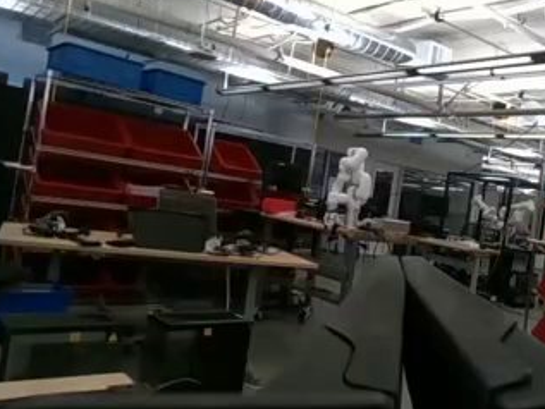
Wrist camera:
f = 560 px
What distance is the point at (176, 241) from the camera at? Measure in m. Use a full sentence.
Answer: Along the camera's viewing axis, the point at (176, 241) is 3.32 m out.
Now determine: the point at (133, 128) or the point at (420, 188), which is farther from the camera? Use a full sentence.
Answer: Depth comparison of the point at (133, 128) and the point at (420, 188): the farther is the point at (420, 188).
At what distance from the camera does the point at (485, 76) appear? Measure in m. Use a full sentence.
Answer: The range from the camera to the point at (485, 76) is 5.02 m.
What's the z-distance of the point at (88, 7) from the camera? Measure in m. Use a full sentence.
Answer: The point at (88, 7) is at a depth of 4.78 m.
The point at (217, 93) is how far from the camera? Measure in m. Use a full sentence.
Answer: The distance between the camera and the point at (217, 93) comes out to 5.40 m.
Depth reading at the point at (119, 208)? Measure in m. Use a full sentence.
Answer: The distance between the lens and the point at (119, 208) is 3.45 m.
